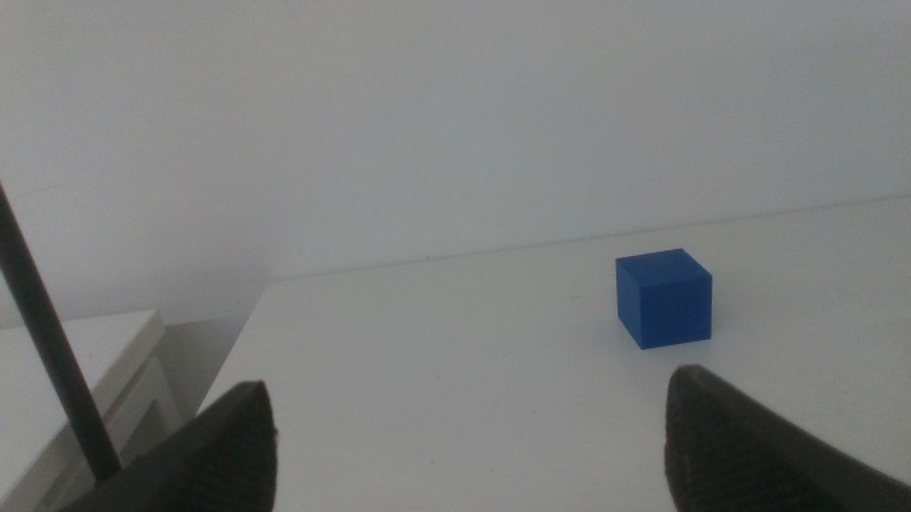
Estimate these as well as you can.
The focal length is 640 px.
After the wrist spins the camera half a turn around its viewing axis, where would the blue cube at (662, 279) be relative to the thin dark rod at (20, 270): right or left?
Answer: left
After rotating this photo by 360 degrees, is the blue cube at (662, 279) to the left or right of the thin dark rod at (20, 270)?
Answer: right
